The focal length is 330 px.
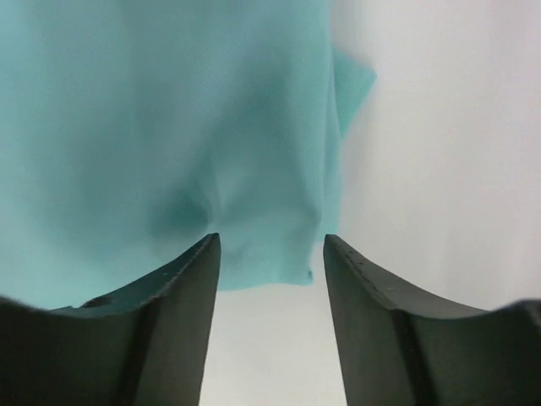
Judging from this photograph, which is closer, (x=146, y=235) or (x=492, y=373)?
(x=492, y=373)

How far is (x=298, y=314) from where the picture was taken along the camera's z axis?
0.221 meters

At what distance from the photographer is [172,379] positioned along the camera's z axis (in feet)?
0.284

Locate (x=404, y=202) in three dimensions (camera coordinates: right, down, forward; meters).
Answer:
(0.079, 0.000, 0.198)

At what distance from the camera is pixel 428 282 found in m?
0.220

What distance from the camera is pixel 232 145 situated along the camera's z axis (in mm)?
154

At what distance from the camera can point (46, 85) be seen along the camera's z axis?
0.146 metres

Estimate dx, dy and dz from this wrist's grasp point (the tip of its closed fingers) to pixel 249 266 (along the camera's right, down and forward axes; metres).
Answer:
(-0.010, 0.019, 0.040)

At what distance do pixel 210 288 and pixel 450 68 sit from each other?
0.160 metres

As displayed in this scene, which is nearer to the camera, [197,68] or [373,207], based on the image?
[197,68]

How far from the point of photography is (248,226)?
0.570 ft

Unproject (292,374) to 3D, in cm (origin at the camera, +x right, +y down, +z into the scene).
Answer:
(1.6, 12.3, 23.9)

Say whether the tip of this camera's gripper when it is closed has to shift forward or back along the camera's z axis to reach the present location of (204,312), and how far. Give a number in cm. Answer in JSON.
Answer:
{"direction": "back", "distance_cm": 2.8}

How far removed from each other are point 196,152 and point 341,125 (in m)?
0.077

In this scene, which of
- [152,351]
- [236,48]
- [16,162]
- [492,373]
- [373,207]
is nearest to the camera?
[492,373]

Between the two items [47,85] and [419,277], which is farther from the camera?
[419,277]

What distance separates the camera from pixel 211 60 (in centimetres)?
14.0

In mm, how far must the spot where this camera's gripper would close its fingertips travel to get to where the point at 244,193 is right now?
29

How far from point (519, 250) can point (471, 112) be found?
10.2 cm

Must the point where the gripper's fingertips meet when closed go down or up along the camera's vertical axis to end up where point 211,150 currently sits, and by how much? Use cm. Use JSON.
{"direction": "up", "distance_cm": 4.1}

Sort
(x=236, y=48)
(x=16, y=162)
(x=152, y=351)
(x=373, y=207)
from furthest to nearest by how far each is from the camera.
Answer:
(x=373, y=207)
(x=16, y=162)
(x=236, y=48)
(x=152, y=351)

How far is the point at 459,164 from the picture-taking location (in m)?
0.191

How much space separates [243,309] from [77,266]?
3.93 inches

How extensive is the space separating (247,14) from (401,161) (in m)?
0.112

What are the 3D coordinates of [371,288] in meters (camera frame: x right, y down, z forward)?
(0.027, 0.023, 0.088)

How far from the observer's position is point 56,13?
0.465 ft

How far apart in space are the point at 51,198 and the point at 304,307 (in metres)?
0.158
